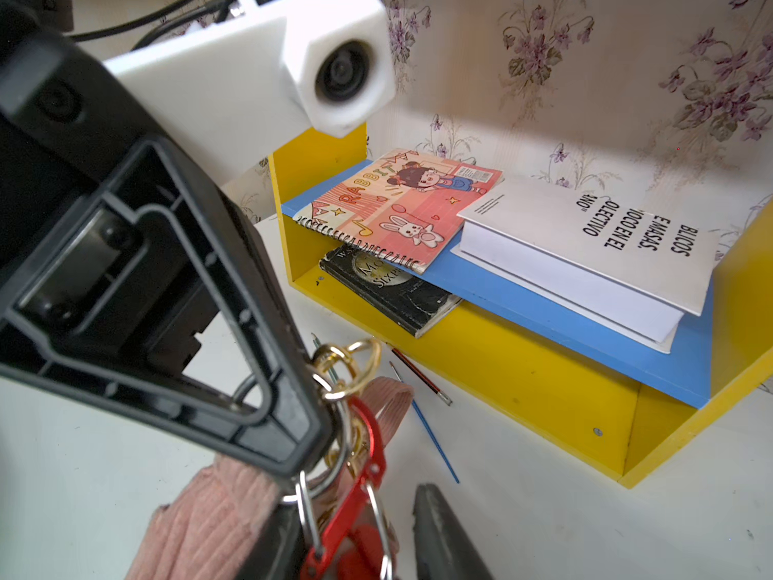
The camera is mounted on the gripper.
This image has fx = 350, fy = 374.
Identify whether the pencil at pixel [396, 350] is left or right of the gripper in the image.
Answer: Hmm, right.
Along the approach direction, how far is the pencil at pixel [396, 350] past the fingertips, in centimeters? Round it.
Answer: Around 34 centimeters forward.
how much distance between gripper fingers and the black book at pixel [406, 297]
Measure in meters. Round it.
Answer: Around 0.44 meters to the black book at pixel [406, 297].
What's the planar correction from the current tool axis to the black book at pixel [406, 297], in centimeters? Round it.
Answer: Aligning the claw with the black book at pixel [406, 297] in the tool frame takes 7 centimeters right and 14 centimeters down.
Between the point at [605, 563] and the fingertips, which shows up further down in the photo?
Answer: In the photo, the point at [605, 563] appears further down.
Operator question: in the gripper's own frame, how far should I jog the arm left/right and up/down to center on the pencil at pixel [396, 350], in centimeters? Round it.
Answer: The sideways and vertical offset from the gripper's axis to the pencil at pixel [396, 350] is 5 centimeters right and 18 centimeters down.
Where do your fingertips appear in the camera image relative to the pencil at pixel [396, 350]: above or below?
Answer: In the camera image, the fingertips are below the pencil at pixel [396, 350].
